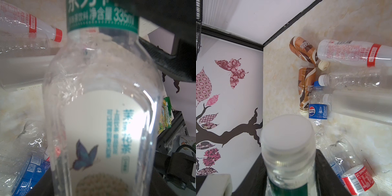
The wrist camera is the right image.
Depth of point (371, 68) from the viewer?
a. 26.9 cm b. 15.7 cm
a
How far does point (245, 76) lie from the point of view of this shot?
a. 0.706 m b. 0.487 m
a
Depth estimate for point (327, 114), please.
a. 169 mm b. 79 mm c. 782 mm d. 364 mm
d
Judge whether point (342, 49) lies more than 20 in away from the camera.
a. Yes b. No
b
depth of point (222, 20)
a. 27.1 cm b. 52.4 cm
b
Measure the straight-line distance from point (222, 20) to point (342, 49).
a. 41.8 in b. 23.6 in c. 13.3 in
b
